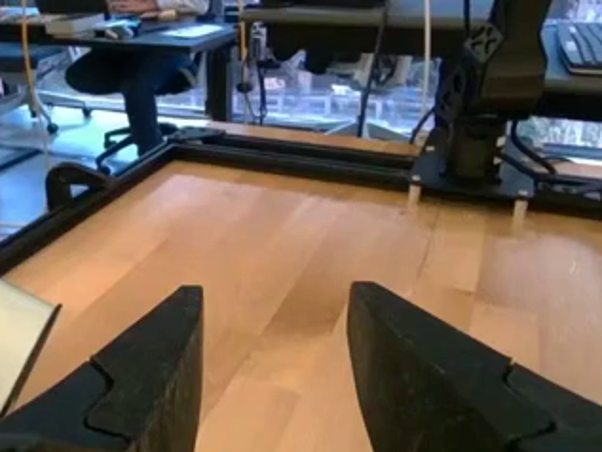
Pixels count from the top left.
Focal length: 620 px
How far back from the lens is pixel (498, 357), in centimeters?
8.0 cm.

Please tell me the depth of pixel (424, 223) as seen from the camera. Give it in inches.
25.8 in.

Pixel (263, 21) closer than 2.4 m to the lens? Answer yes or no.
Yes.

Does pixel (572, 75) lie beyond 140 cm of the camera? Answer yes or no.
No.

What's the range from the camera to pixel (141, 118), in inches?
98.6 in.

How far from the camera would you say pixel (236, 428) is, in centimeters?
38.5 cm.

